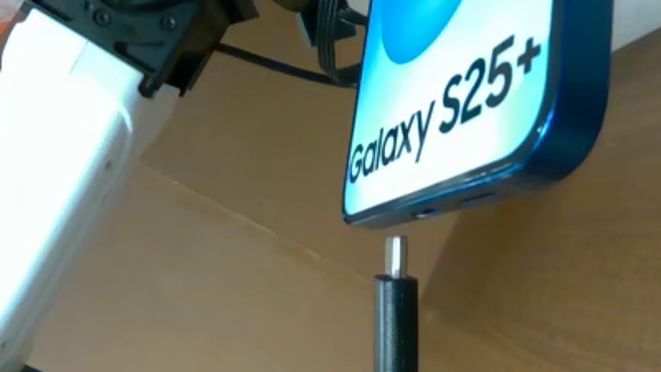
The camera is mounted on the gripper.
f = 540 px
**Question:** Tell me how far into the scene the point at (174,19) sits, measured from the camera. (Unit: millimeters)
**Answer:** 235

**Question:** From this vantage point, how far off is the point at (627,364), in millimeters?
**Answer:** 389

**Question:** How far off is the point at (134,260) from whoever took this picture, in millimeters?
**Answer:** 882

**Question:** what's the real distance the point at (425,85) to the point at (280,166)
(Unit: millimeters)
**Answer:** 828

